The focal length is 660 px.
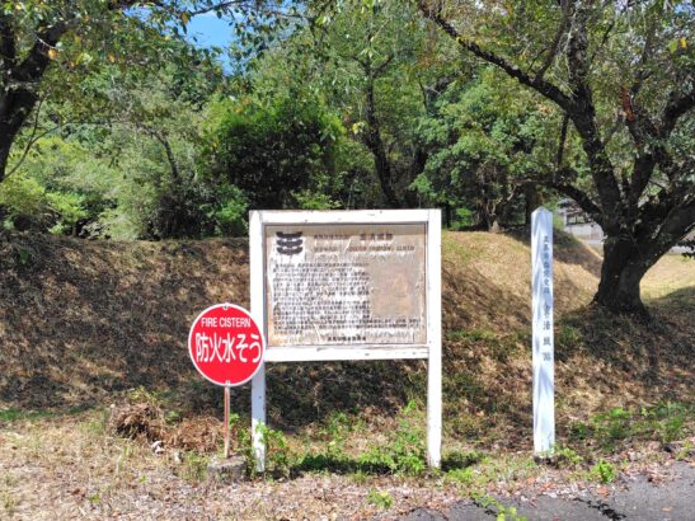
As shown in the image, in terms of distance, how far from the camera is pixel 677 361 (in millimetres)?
10533

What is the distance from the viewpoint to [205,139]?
12.4 m

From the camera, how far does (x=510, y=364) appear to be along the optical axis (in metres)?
9.27

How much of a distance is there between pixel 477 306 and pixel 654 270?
13.7 m

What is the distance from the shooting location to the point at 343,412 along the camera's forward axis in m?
7.30

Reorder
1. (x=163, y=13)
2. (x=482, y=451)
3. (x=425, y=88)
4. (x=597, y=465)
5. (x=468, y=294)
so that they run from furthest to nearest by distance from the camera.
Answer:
(x=425, y=88)
(x=468, y=294)
(x=163, y=13)
(x=482, y=451)
(x=597, y=465)

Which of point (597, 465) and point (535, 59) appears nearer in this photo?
point (597, 465)

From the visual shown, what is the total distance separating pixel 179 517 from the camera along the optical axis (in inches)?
163

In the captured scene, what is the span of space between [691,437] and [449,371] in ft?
11.8

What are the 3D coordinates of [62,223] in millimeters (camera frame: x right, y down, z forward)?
(-7508, -990, 17687)

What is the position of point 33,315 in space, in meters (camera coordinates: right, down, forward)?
(-4.18, 0.74, 8.95)

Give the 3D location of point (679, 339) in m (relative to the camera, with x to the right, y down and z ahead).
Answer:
(5.81, 1.39, 11.35)

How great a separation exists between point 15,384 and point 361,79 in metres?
6.03

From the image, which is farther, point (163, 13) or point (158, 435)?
point (163, 13)

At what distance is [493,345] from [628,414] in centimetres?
238

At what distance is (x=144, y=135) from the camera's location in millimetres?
12623

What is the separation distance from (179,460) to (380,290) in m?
2.09

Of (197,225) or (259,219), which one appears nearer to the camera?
(259,219)

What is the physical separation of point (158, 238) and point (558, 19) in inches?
333

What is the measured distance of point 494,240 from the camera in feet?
58.1

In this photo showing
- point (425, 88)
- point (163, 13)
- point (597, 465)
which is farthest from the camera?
point (425, 88)

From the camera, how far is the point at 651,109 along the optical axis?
10.1 meters

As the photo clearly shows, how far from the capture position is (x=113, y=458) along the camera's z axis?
16.8ft
